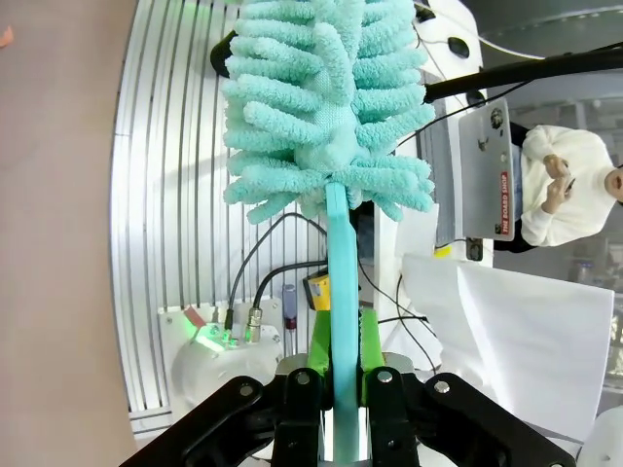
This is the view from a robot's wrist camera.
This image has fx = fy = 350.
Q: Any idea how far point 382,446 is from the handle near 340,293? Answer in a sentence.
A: The distance separating point 382,446 and the handle near 340,293 is roughly 53 millimetres.
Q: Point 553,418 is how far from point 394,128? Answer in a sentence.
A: The actual distance between point 394,128 and point 553,418 is close to 801 millimetres.
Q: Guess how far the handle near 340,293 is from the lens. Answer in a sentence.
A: Relative to the camera, the handle near 340,293 sits at a depth of 117 millimetres.
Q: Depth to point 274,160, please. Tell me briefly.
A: The picture puts point 274,160 at a depth of 133 millimetres.
